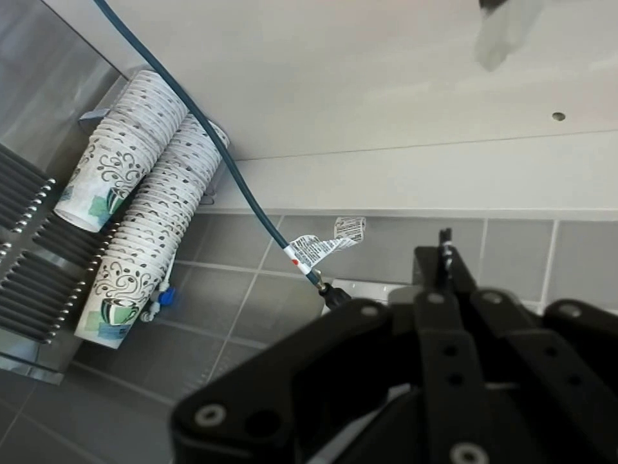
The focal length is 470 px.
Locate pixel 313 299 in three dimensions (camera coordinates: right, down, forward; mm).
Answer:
(6, 91, 636)

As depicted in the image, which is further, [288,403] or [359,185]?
[359,185]

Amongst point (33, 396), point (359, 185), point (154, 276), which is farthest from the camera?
point (33, 396)

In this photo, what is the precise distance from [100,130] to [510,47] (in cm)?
54.1

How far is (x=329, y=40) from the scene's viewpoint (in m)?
0.540

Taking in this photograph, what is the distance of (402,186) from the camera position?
0.634 meters

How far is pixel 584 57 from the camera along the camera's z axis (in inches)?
17.05

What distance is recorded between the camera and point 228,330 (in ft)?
2.283

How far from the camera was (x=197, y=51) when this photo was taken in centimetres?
64.6

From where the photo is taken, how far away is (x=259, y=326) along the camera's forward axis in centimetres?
66.6

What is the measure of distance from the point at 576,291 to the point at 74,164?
682 mm

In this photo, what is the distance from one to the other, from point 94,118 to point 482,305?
69.3 centimetres

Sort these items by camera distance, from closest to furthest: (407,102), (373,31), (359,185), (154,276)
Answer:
(373,31) < (407,102) < (359,185) < (154,276)

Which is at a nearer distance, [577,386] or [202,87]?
[577,386]

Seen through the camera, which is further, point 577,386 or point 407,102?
point 407,102

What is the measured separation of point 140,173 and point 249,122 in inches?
7.10

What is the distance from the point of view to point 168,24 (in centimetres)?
62.0

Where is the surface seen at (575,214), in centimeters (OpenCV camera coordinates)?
(28.3, -1.9, 48.1)

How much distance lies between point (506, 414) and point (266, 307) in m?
0.604

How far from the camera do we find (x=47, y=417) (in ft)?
2.739

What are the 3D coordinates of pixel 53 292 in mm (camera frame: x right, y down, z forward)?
(-365, 88, 711)

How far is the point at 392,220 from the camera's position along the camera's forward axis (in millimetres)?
623

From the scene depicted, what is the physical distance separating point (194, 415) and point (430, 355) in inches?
1.82
